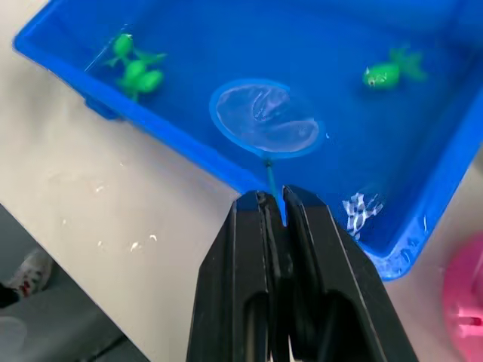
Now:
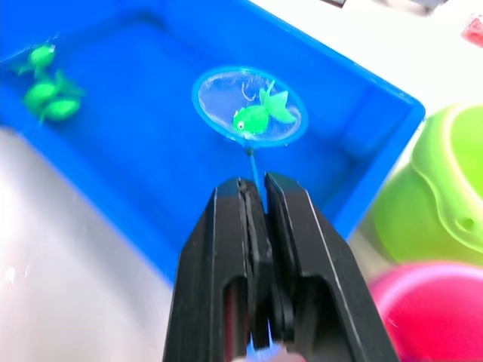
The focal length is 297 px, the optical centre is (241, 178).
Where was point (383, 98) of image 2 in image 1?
out of view
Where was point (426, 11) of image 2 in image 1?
out of view
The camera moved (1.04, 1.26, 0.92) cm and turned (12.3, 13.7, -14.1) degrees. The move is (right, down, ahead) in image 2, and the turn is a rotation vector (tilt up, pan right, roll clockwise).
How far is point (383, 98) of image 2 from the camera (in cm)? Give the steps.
Match in image 1: out of view, so can't triangulate
Depth ≈ 21.4 cm
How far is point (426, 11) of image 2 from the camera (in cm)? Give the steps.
Match in image 1: out of view, so can't triangulate
Depth ≈ 47.1 cm
